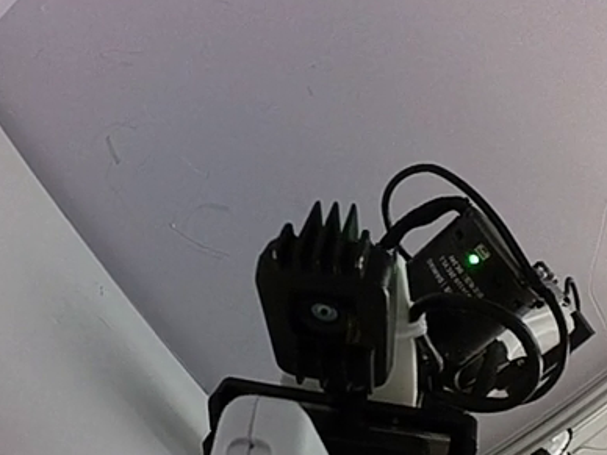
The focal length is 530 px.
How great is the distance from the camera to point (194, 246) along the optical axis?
756mm

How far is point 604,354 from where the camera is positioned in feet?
2.450

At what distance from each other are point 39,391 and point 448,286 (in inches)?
16.51

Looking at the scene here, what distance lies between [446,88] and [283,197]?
0.273 metres

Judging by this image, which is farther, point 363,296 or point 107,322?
point 107,322

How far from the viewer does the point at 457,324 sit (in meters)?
0.231

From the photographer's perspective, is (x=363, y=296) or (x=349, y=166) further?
(x=349, y=166)

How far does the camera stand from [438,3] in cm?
68.5

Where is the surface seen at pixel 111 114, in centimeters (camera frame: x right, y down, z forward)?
(-27.6, -16.8, 73.3)

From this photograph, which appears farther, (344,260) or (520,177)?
(520,177)

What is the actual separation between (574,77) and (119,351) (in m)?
0.729

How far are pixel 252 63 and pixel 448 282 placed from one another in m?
0.561

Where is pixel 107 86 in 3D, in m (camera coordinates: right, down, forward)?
(-0.283, -0.210, 0.727)

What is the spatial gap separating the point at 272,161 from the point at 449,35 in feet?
1.001

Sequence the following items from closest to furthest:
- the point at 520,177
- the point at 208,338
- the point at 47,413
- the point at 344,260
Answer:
the point at 344,260 → the point at 47,413 → the point at 520,177 → the point at 208,338

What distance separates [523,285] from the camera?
0.722ft

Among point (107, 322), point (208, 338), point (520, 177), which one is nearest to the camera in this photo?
point (107, 322)

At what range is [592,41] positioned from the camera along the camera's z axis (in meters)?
0.675

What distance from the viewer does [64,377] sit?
0.509 metres

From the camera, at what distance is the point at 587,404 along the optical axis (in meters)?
0.731

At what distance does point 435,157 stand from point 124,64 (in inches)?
18.10

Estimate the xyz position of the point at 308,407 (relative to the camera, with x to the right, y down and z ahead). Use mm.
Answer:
(3, 68, 194)

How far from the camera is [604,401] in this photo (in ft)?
2.384
